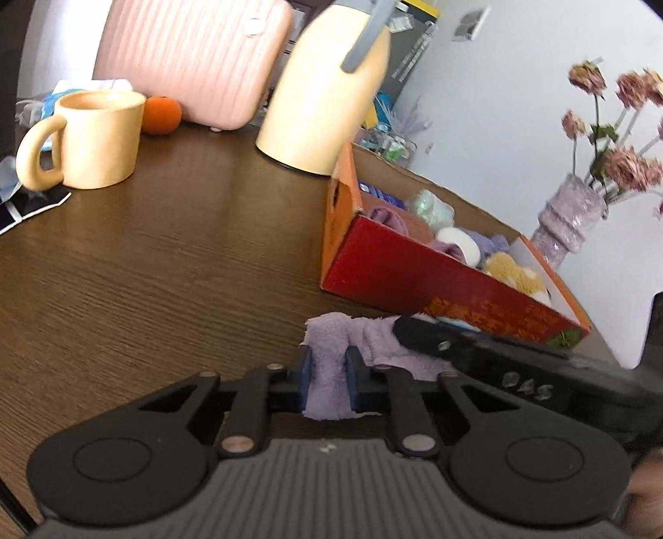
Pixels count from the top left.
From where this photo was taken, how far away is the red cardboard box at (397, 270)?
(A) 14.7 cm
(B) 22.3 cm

(B) 22.3 cm

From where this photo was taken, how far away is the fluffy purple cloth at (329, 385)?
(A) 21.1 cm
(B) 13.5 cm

(B) 13.5 cm

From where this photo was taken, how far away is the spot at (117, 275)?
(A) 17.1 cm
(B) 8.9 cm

(A) 17.1 cm

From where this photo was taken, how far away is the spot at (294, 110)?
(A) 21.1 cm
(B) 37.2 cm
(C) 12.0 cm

(B) 37.2 cm

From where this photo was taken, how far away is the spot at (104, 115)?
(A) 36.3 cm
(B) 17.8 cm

(B) 17.8 cm

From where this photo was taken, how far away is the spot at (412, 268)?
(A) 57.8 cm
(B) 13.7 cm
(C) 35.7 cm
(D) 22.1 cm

(D) 22.1 cm

